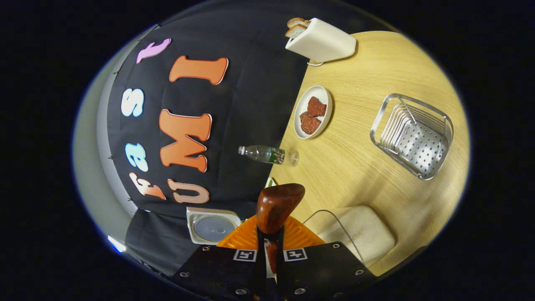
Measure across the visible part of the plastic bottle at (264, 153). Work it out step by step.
Physical span ≈ 21.3 cm
Edges: (238, 149), (298, 159)
Apparent span = √((298 - 238)² + (159 - 149)²) = 61 px
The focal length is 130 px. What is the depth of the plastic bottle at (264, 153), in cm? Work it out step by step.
Distance = focal length × physical span / apparent span = 130 × 21.3 / 61 = 45.4 cm
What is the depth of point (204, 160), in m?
0.657
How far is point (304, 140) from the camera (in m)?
0.483
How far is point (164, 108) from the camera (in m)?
0.466
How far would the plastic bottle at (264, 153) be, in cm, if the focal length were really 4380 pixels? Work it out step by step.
Distance = focal length × physical span / apparent span = 4380 × 21.3 / 61 = 1529.4 cm
